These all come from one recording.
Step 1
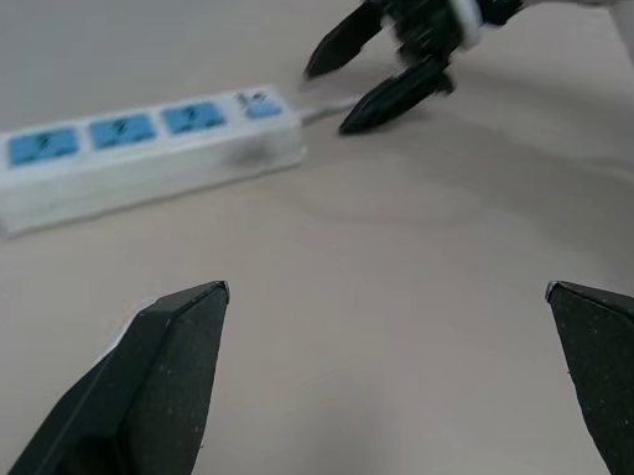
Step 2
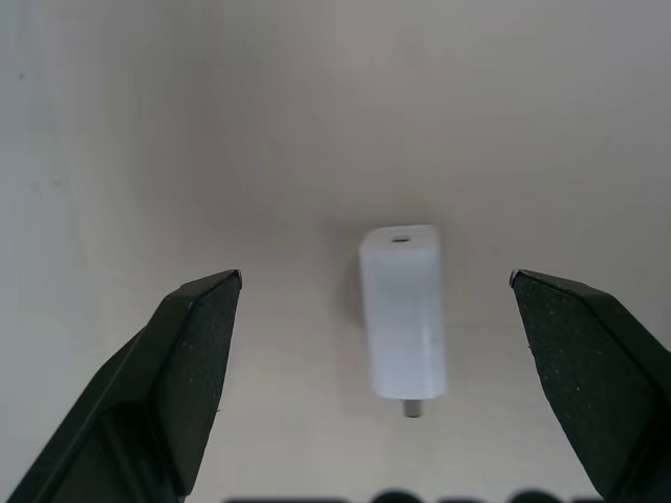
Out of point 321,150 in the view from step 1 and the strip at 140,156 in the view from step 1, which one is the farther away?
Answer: Point 321,150 in the view from step 1, it's more distant.
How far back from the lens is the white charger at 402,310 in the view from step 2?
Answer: Looks like 118 millimetres.
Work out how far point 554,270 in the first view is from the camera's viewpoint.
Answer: I'd say 250 millimetres.
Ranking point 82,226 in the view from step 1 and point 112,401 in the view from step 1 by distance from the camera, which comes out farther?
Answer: Point 82,226 in the view from step 1 is the farther one.
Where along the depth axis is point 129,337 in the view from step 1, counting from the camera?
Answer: The camera is 72 millimetres from point 129,337 in the view from step 1.
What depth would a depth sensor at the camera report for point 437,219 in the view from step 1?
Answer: Close to 280 millimetres.
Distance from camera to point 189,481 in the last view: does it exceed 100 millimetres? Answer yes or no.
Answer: no
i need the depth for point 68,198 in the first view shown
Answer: I'd say 272 millimetres.
